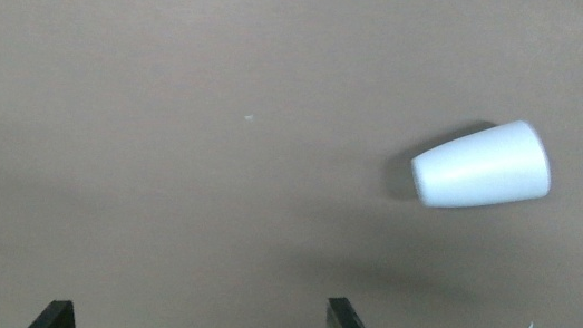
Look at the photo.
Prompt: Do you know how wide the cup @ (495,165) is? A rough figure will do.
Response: 3 inches.

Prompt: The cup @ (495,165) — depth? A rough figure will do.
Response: 16 inches.

